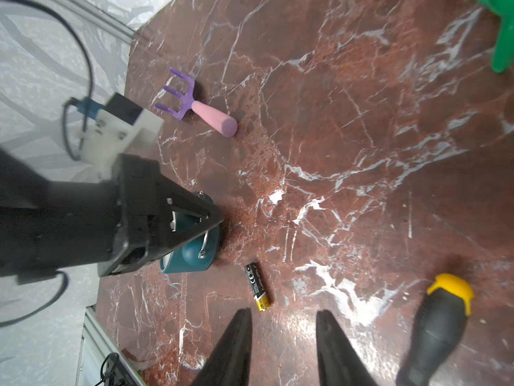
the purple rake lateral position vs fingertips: Left: 0.132 meters.
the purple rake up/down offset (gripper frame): Up: 0.046 meters.
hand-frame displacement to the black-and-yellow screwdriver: Right: 0.101 meters, down: 0.047 meters, forward: 0.028 meters.
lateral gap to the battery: Left: 0.029 meters.
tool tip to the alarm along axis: 0.140 meters.
